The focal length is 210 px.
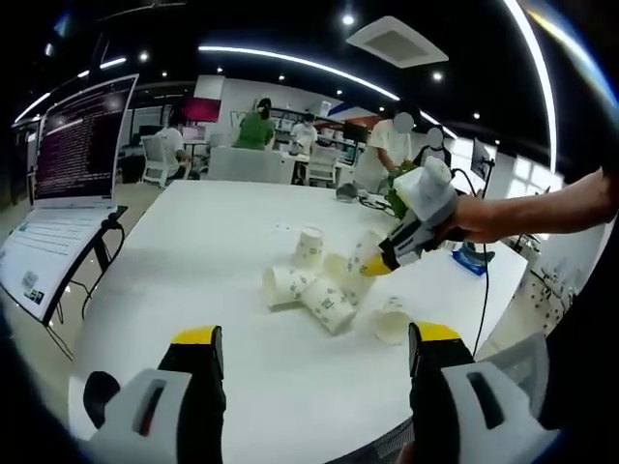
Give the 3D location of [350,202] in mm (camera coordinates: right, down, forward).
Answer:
(204, -168, 1137)

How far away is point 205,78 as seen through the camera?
117.89 inches

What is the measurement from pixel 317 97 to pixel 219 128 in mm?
2776

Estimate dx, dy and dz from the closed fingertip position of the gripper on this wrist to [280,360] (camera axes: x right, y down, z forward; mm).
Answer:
(-48, 142, 136)

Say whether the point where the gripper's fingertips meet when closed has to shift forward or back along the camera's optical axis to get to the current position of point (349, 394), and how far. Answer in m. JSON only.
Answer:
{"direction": "forward", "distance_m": 0.096}

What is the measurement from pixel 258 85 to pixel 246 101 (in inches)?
21.27

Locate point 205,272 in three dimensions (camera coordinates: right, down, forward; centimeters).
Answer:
(-23.8, 8.7, 39.5)

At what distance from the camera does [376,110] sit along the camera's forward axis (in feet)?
17.438

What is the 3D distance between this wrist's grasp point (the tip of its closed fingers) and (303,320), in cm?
24.6

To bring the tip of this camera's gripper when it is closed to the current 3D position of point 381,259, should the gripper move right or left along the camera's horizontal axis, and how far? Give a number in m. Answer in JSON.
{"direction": "right", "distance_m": 0.109}

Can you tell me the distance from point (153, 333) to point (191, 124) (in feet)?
9.335

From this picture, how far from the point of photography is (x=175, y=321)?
10.30 inches

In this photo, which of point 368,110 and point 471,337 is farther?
point 368,110

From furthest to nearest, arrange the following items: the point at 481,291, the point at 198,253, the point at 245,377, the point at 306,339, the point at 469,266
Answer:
the point at 469,266
the point at 481,291
the point at 198,253
the point at 306,339
the point at 245,377

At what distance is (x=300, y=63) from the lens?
10.882 feet

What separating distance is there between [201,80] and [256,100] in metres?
1.481

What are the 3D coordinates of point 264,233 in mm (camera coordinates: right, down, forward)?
(-152, 4, 609)

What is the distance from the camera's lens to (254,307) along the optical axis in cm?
34.5

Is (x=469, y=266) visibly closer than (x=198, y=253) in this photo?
No

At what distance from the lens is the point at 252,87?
3.825 m

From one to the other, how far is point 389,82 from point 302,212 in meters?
4.467

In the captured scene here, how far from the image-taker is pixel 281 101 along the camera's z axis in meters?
4.316

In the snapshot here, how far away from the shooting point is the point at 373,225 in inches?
34.43

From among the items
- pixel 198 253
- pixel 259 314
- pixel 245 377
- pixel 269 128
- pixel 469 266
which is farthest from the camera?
pixel 269 128

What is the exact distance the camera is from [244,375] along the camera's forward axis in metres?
0.221

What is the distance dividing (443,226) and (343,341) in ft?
0.804

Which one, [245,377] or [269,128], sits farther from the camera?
[269,128]
